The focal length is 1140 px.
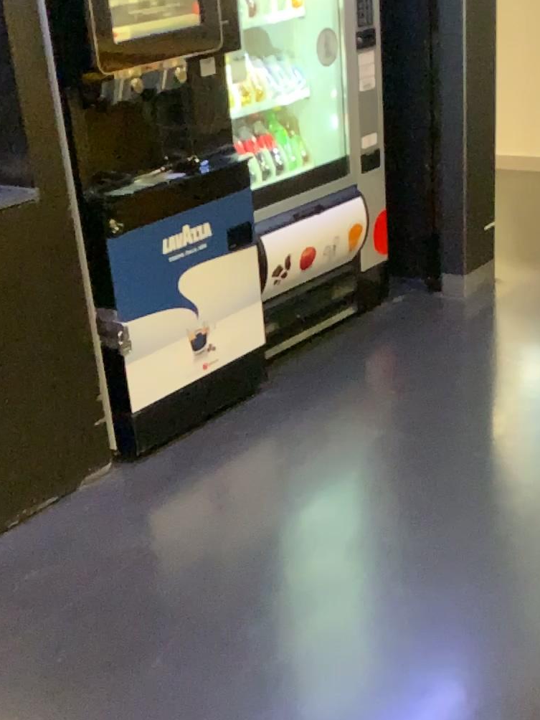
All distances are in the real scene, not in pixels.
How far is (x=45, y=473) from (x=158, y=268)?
0.68 m

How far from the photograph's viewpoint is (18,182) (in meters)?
2.90

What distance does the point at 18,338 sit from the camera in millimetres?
2960

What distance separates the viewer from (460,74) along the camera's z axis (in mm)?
4221

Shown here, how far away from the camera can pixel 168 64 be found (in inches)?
123

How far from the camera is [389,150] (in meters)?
4.32

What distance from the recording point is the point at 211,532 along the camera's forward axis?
9.50 feet

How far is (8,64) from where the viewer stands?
284 centimetres

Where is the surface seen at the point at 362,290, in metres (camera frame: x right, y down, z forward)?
(0.35, -0.26, 4.34)

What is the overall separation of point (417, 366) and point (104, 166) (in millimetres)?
1288

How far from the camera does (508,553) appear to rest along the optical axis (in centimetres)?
270

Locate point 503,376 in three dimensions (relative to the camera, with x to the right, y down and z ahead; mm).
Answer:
(753, 55, 3698)

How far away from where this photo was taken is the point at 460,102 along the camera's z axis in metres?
4.27

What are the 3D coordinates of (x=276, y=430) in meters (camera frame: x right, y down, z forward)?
(0.02, 0.21, 3.45)
